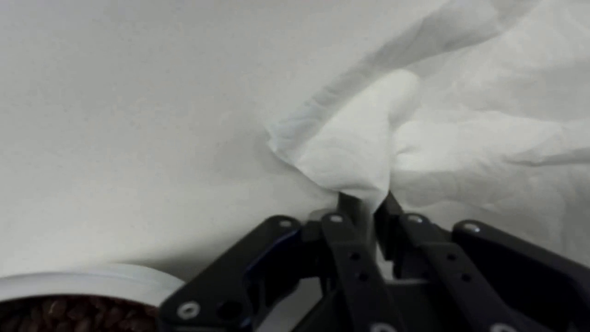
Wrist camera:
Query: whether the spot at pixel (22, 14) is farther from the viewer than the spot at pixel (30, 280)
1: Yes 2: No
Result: 1
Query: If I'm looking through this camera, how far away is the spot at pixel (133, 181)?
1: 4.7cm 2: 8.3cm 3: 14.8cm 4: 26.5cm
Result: 3
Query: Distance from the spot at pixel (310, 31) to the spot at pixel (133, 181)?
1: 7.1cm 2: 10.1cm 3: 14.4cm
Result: 2
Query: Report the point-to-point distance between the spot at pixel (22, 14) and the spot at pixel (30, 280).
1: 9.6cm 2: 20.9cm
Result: 1
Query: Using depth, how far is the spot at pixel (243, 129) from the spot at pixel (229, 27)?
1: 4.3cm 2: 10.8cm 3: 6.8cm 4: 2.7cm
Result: 1
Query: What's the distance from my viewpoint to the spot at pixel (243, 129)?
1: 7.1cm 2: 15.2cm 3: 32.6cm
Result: 2
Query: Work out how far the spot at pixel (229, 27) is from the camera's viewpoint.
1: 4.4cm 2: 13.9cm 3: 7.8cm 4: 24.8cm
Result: 2
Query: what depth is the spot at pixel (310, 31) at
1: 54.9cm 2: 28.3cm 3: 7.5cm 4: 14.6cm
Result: 4
